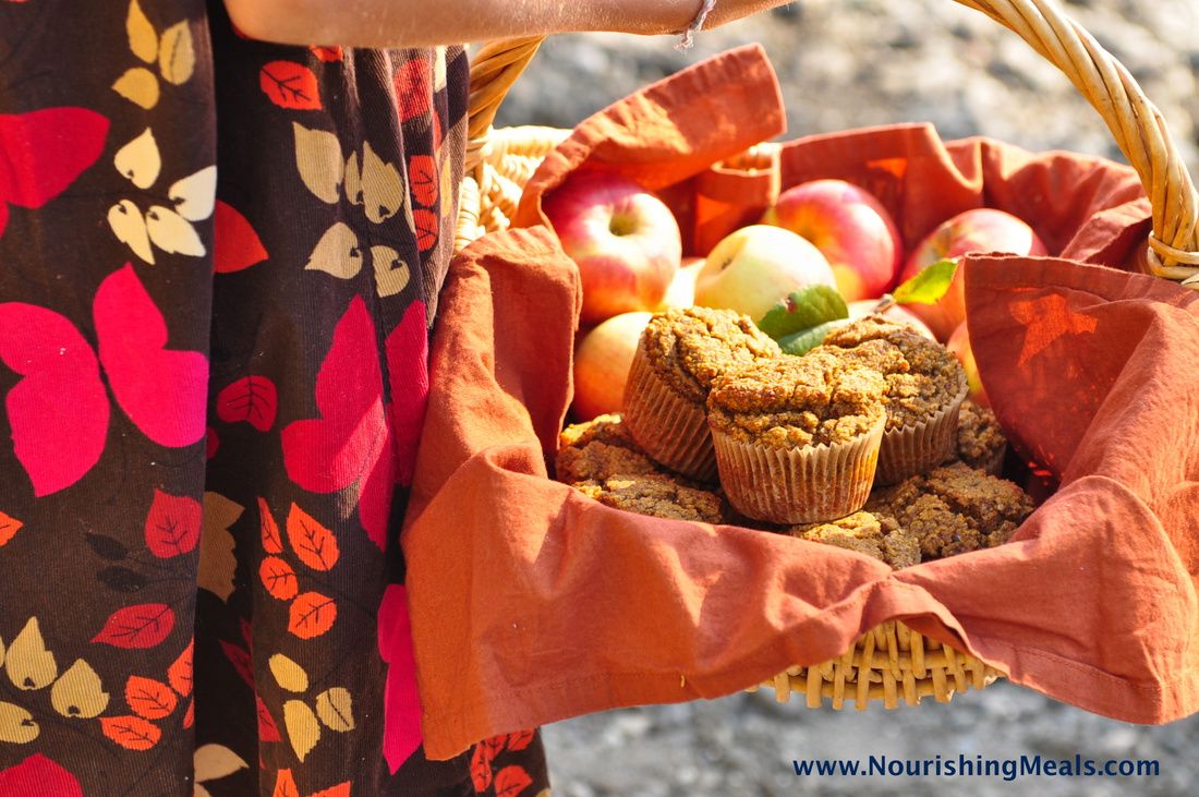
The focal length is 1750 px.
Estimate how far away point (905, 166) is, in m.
0.943
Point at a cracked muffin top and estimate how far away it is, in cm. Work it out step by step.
Location: (796, 401)
Edge pixels: (707, 407), (882, 397)
Size in the image = √((882 - 707)² + (407 - 397)²) = 175 px
Real size ≈ 7.0 cm
Depth = focal length · real size / size in the image = 1750 · 7.0 / 175 = 70.0 cm
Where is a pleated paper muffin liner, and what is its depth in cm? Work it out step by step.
Location: (799, 478)
Edge pixels: (721, 481), (873, 473)
Size in the image = √((873 - 721)² + (481 - 473)²) = 152 px
Real size ≈ 6.1 cm
Depth = focal length · real size / size in the image = 1750 · 6.1 / 152 = 70.2 cm
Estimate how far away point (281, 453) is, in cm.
65.3
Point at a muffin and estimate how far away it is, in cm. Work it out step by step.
Location: (798, 436)
Edge pixels: (717, 462), (883, 409)
Size in the image = √((883 - 717)² + (462 - 409)²) = 174 px
Real size ≈ 7.0 cm
Depth = focal length · real size / size in the image = 1750 · 7.0 / 174 = 70.4 cm
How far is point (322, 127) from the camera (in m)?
0.620
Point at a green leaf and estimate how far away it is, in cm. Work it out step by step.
Location: (803, 311)
Edge pixels: (758, 327), (842, 299)
Size in the image = √((842 - 758)² + (327 - 299)²) = 89 px
Real size ≈ 4.1 cm
Depth = focal length · real size / size in the image = 1750 · 4.1 / 89 = 80.6 cm
